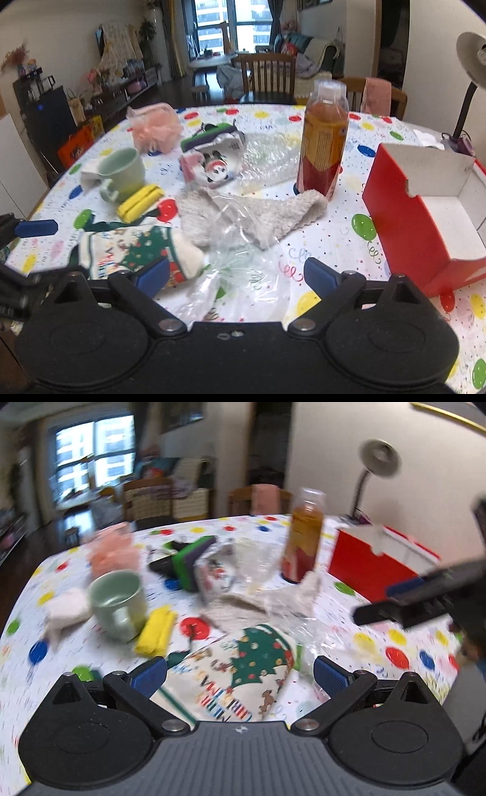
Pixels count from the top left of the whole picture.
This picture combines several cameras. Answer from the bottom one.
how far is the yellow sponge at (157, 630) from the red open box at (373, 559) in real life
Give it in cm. 41.5 centimeters
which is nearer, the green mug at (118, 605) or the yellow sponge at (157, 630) the green mug
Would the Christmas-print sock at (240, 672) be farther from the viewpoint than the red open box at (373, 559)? no
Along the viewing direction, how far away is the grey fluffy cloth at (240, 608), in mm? 367 millimeters
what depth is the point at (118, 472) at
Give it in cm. 373.2 centimeters
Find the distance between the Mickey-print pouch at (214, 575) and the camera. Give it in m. 0.390 meters
